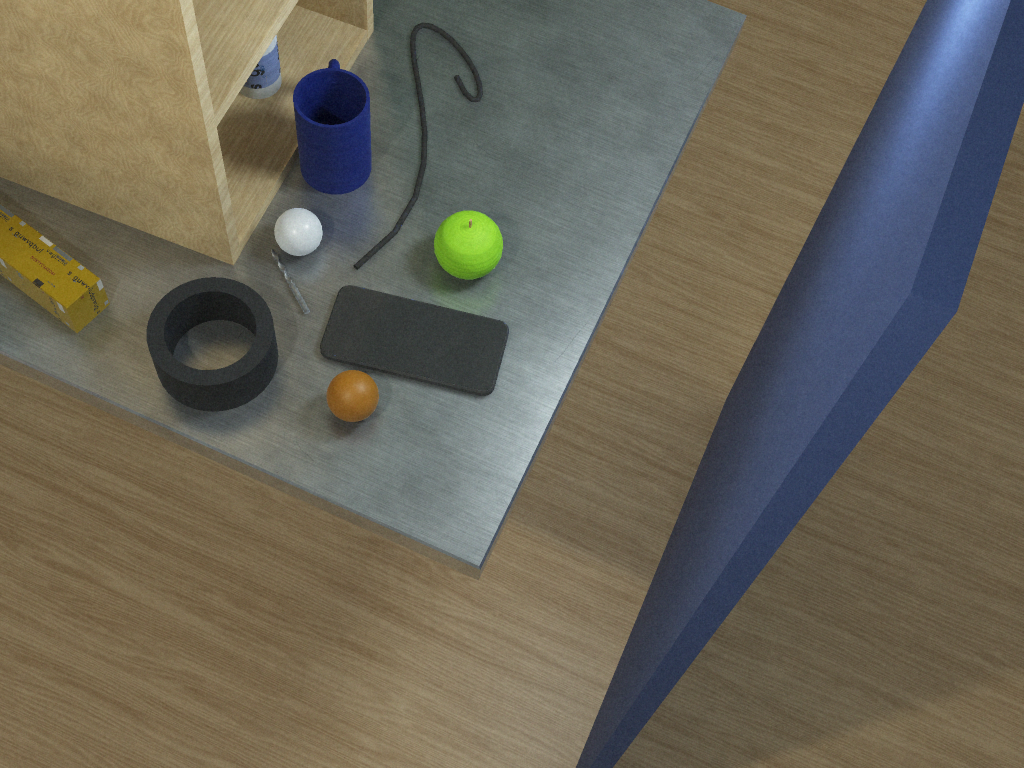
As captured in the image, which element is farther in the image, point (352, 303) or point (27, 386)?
point (27, 386)

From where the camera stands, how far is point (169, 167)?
41.47 inches

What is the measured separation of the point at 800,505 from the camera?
70.9 centimetres

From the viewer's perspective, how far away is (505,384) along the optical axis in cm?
112.2

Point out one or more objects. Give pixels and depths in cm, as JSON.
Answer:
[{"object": "ball", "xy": [298, 231], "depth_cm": 113.1}]

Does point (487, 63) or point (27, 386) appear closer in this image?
point (487, 63)

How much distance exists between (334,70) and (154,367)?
308 millimetres

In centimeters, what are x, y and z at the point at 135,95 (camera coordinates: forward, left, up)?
(98.2, 28.9, 22.1)

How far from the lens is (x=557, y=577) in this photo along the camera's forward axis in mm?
1855

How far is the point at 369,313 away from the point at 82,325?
0.25m

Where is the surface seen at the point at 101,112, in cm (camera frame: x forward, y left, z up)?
(102.1, 32.8, 21.7)

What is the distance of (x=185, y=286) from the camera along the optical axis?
1.09m

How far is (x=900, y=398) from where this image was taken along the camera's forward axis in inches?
80.36

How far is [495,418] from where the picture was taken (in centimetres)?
110.5

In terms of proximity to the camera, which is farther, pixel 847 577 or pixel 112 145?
pixel 847 577

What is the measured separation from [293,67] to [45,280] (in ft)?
1.08

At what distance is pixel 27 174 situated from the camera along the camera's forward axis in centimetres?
115.6

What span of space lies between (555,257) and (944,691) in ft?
3.35
